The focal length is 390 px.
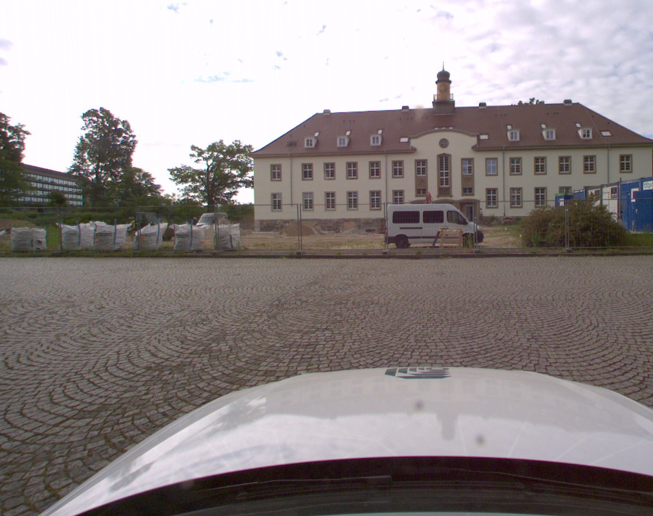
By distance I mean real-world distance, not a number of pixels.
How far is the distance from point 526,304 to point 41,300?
30.6ft

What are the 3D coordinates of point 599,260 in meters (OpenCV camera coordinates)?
(8.83, 0.14, 11.22)

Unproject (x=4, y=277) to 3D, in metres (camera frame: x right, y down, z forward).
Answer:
(-8.63, 0.42, 13.21)

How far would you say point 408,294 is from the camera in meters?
7.42

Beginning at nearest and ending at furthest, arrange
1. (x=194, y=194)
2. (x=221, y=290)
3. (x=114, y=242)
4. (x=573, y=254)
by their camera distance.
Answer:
(x=221, y=290), (x=573, y=254), (x=114, y=242), (x=194, y=194)

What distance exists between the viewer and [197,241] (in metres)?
18.4

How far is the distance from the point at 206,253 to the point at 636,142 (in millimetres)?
47456

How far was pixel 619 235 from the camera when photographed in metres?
13.5

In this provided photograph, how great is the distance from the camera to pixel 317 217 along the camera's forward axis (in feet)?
171

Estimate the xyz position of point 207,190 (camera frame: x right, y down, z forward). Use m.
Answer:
(-22.21, -13.36, 82.78)

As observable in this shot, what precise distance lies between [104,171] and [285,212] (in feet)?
160

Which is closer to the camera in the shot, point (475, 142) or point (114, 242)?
point (114, 242)

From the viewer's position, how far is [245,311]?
6.97 metres

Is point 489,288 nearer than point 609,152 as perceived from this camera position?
Yes

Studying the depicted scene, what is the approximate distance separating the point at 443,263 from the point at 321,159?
41.3m

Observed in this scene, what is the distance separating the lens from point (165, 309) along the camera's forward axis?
7.64 meters

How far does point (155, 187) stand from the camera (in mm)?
81925

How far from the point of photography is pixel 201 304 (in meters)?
7.80

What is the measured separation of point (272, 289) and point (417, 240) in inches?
519

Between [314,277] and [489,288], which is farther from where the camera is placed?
[314,277]

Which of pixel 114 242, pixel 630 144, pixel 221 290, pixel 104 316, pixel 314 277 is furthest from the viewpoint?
pixel 630 144

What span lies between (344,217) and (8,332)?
148 feet

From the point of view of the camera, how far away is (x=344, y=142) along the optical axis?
51219 millimetres
